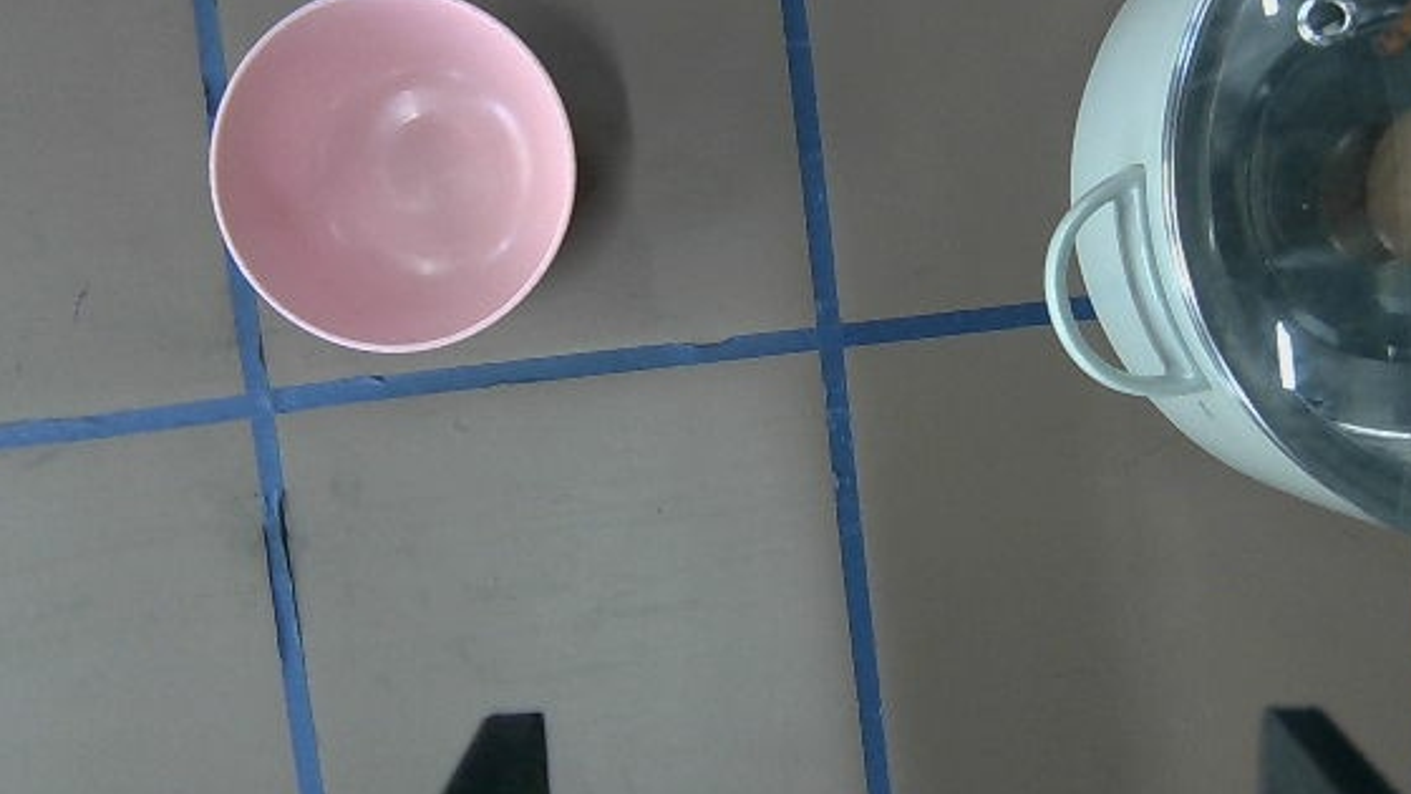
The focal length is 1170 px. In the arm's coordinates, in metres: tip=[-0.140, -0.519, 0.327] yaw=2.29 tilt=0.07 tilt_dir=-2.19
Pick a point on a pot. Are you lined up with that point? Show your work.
Pot: pixel (1334, 228)
Where the gripper would land: (849, 428)
Gap right in the picture ≈ 0.168 m
Gap up in the picture ≈ 0.079 m
Picture right, in the arm's axes = (cos(yaw), sin(yaw)) = (cos(2.29), sin(2.29)) = (-0.659, 0.752)
Picture up, in the arm's axes = (-sin(yaw), cos(yaw)) = (-0.752, -0.659)
Move = gap right × picture right + gap up × picture up = 0.168 × (-0.659, 0.752) + 0.079 × (-0.752, -0.659) = (-0.170, 0.074) m
Goal = tip + move = (-0.140, -0.519) + (-0.170, 0.074) = (-0.310, -0.445) m
Distance to move = √((-0.170)² + 0.074²) = 0.185 m
Lined up (within 0.02 m)? 0.185 ≥ 0.02, so no
